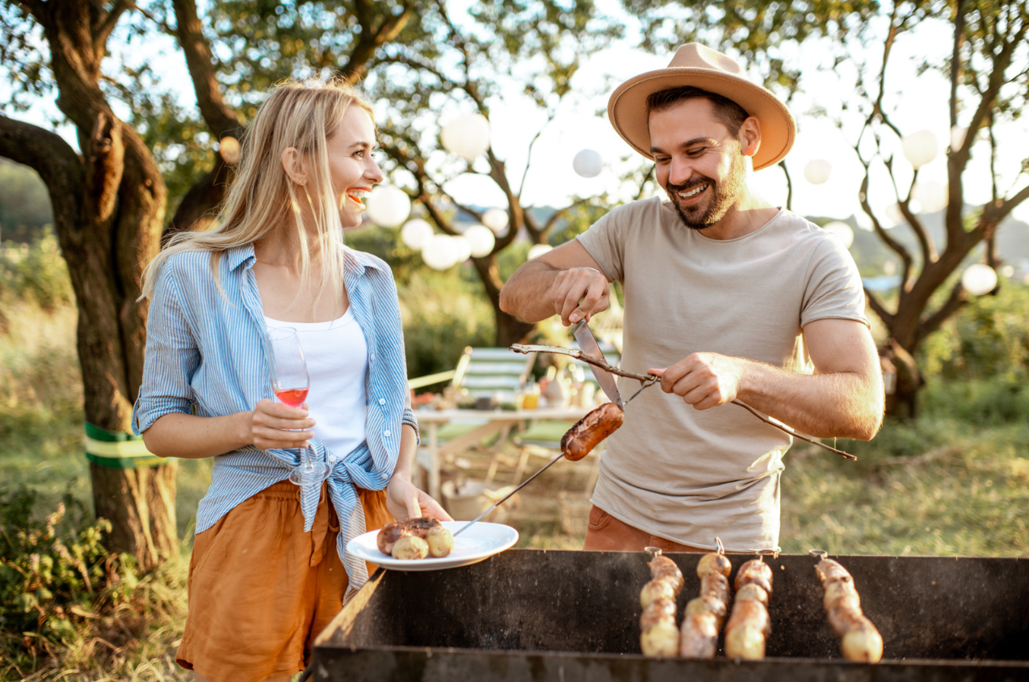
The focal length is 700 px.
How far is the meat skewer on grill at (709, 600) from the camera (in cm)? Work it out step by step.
Edges: (718, 538), (685, 657)
Real span ≈ 24.9 cm
Span in the image = √((718 - 685)² + (657 - 538)²) = 123 px
Distance = focal length · real span / span in the image = 700 · 24.9 / 123 = 141.7 cm
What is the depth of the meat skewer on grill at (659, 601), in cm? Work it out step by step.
Edges: (661, 548), (653, 657)
Real span ≈ 21.5 cm
Span in the image = √((661 - 653)² + (657 - 548)²) = 109 px
Distance = focal length · real span / span in the image = 700 · 21.5 / 109 = 138.1 cm
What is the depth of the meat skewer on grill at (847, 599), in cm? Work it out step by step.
Edges: (818, 550), (866, 662)
Real span ≈ 23.4 cm
Span in the image = √((866 - 818)² + (662 - 550)²) = 122 px
Distance = focal length · real span / span in the image = 700 · 23.4 / 122 = 134.3 cm
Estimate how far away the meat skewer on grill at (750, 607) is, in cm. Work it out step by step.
Edges: (761, 555), (750, 660)
Real span ≈ 20.5 cm
Span in the image = √((761 - 750)² + (660 - 555)²) = 106 px
Distance = focal length · real span / span in the image = 700 · 20.5 / 106 = 135.4 cm
